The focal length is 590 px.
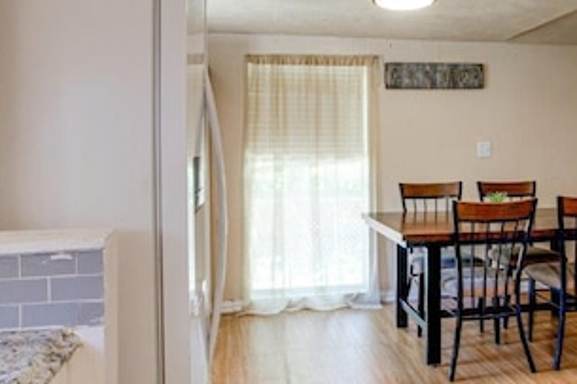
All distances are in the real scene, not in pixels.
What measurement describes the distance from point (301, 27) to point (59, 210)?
311cm

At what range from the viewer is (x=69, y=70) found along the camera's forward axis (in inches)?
56.7

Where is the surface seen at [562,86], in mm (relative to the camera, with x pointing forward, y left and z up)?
(4714, -2372, 908)

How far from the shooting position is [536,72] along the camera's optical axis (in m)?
4.71

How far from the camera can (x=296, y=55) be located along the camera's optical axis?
456cm

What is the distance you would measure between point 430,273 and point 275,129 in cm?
182

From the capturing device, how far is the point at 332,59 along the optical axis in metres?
4.53

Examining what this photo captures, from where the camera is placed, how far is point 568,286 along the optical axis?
10.5 feet

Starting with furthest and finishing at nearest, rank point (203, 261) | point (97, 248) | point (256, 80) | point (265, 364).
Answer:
point (256, 80) → point (265, 364) → point (203, 261) → point (97, 248)

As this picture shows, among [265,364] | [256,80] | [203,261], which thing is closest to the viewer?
[203,261]

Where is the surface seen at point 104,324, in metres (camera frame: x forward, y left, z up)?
(1.35, 0.36, -0.26)

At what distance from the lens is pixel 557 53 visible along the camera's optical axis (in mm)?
4689

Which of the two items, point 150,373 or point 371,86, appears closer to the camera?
point 150,373

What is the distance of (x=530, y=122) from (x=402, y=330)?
2.09 metres

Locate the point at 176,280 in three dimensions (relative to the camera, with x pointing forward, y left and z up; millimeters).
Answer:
(1504, 245, -200)

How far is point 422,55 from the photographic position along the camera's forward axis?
4.65 m

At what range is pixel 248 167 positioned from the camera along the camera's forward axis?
15.1 feet

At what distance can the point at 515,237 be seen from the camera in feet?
10.3

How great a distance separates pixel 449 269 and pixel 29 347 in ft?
10.3

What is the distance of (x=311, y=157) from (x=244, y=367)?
1.67m

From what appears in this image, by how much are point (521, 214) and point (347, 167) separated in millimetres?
1852

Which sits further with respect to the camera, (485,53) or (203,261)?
(485,53)

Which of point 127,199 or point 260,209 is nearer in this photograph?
point 127,199
